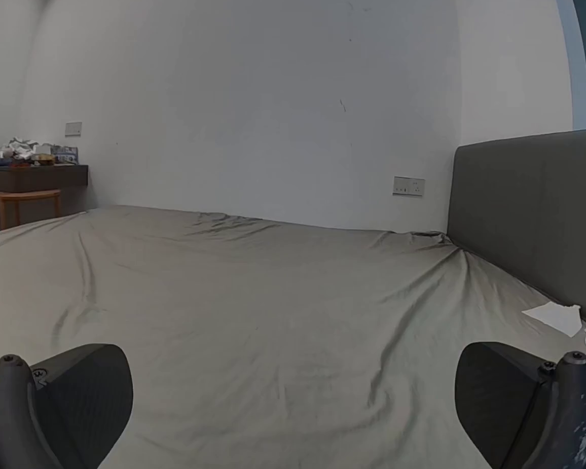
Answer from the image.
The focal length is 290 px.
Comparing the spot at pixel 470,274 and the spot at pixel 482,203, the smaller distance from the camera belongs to the spot at pixel 470,274.
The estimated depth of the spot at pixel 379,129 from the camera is 1406 mm.
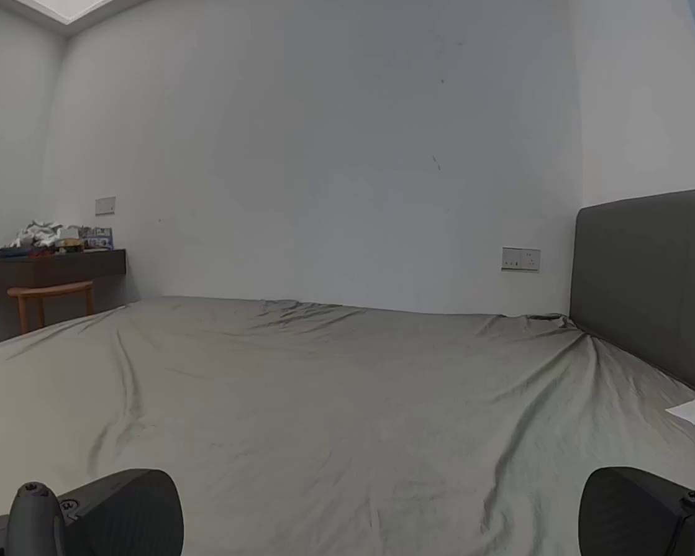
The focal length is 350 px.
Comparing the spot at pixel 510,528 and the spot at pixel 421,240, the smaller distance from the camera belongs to the spot at pixel 510,528.
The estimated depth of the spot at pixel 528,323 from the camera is 1268 mm.
